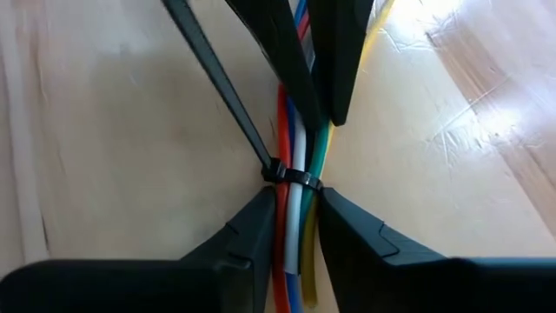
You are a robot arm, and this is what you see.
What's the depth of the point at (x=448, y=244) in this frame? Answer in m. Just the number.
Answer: 0.105
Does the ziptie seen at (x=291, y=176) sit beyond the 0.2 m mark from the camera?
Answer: no
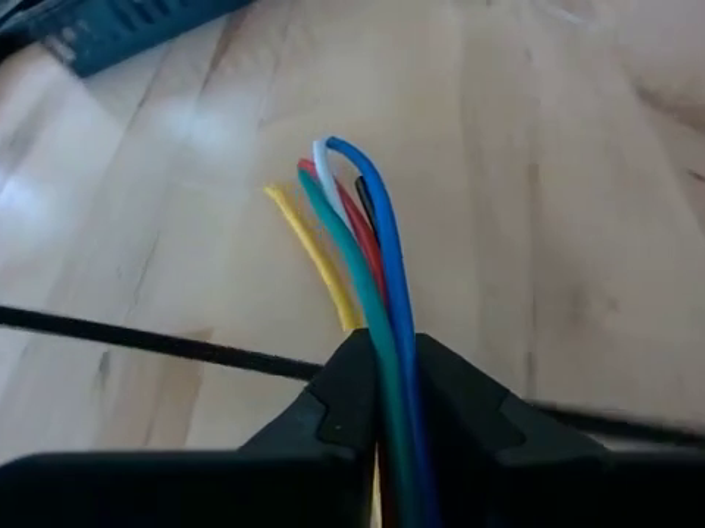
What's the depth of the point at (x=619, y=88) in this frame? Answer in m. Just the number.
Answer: 0.150
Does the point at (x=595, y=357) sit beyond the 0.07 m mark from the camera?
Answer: yes
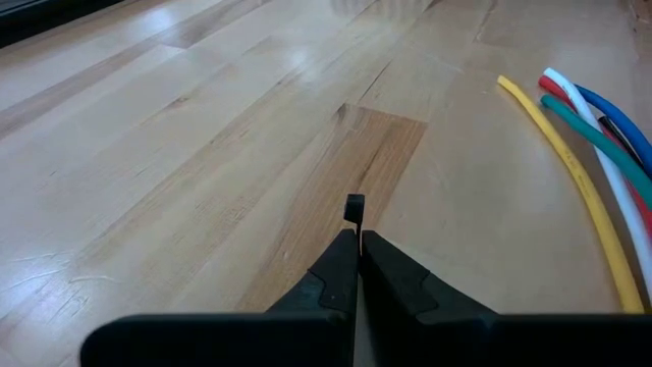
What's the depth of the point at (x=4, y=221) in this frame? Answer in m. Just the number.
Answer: 0.141
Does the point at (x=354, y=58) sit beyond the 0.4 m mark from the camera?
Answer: no
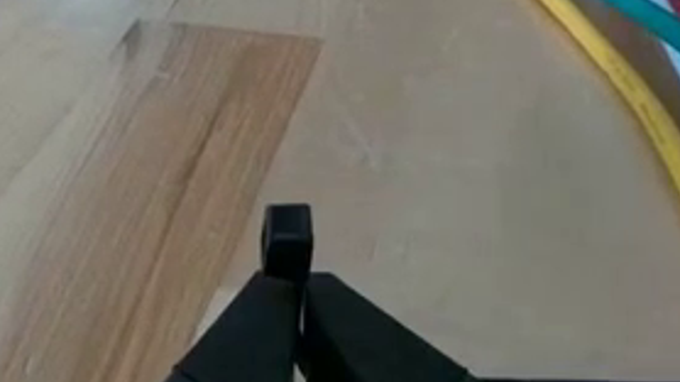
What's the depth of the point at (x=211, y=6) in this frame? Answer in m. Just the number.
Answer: 0.197
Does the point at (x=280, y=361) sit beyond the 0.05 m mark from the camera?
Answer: yes
